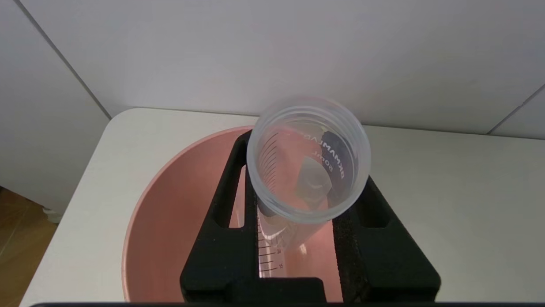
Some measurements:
What's the z-distance of pixel x=83, y=192 from the camera?
(A) 18 inches
(B) 6 inches
(C) 10 inches

(C) 10 inches

Compute the depth of pixel x=392, y=259 in camera coordinates.
(A) 3 inches
(B) 11 inches
(C) 21 inches
(D) 5 inches

(A) 3 inches

So how far away from us is pixel x=461, y=64 in this picture?
(A) 2 inches
(B) 1 inch
(C) 9 inches
(D) 4 inches

(C) 9 inches

